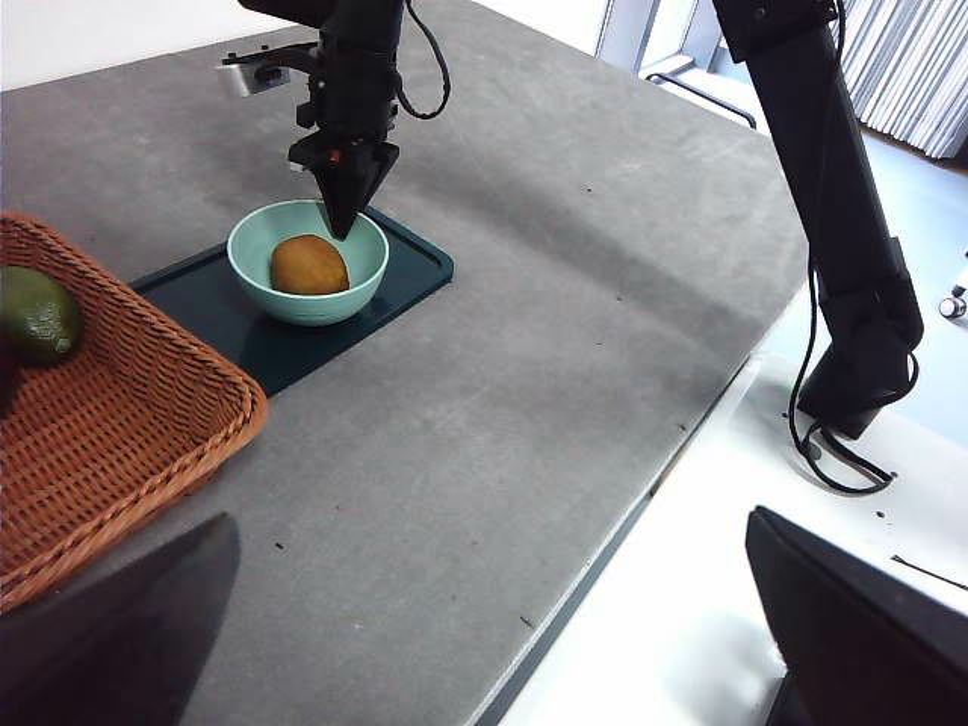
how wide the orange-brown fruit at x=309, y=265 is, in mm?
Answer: 57
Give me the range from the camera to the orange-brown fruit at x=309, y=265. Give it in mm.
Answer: 541
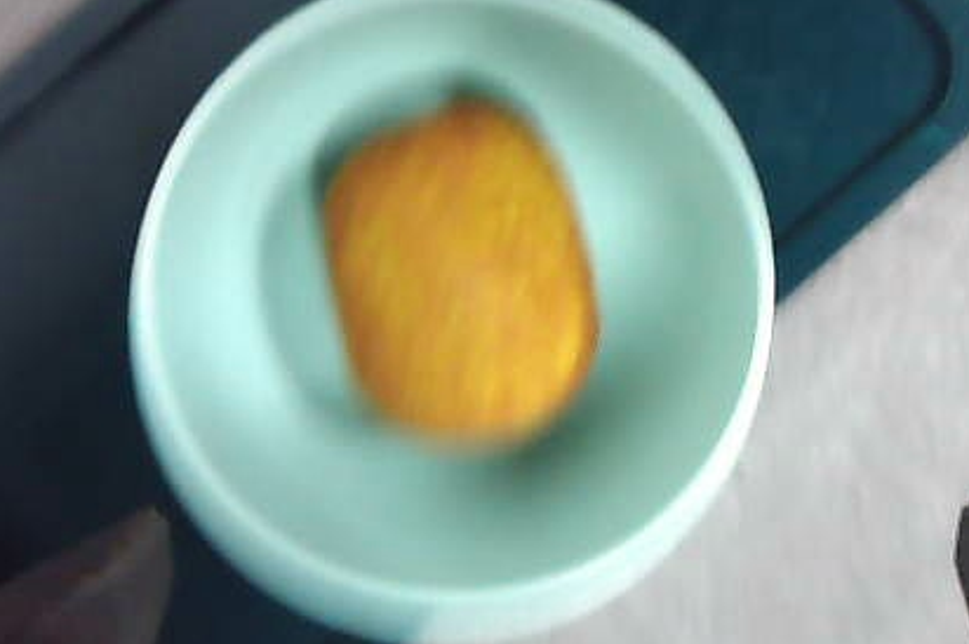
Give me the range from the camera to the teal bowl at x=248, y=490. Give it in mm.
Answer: 211
